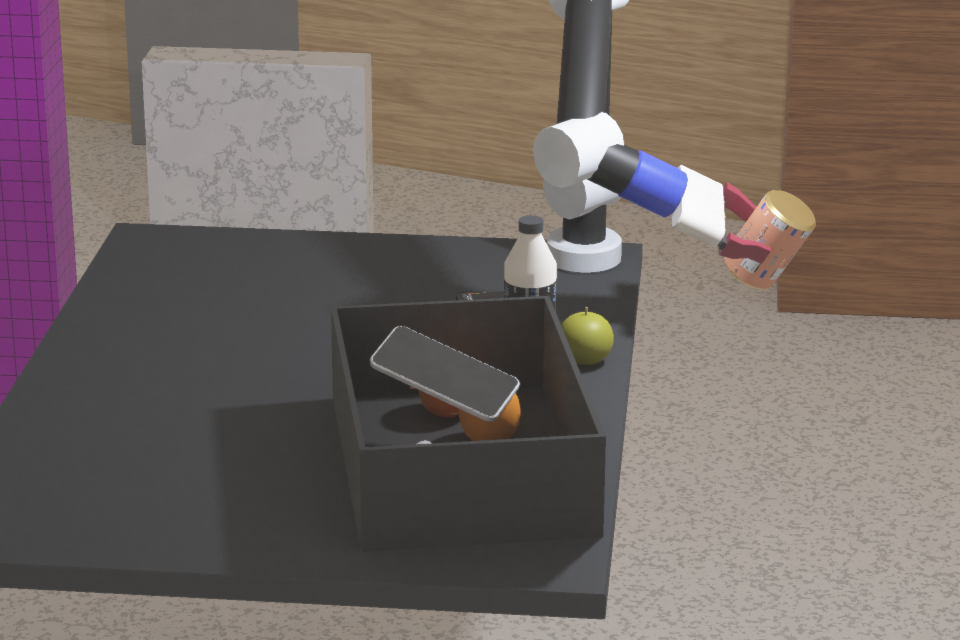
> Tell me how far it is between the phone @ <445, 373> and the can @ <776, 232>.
They're about 0.52 m apart.
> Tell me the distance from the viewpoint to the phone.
The depth is 2.84 m.
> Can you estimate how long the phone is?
Around 0.16 m long.
